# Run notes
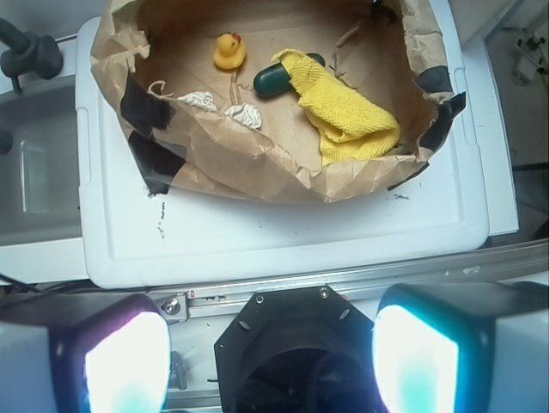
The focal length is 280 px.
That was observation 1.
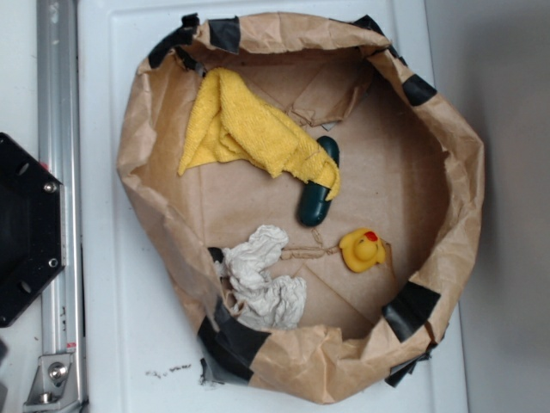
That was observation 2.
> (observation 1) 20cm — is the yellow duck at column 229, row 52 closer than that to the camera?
No
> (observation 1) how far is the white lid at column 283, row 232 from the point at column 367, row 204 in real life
9cm
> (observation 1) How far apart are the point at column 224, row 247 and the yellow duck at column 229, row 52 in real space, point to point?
19cm
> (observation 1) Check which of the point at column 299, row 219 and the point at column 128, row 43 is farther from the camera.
The point at column 299, row 219
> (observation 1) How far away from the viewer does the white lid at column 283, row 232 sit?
29cm
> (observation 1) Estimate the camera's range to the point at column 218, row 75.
28cm
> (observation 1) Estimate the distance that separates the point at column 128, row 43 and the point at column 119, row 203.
16cm
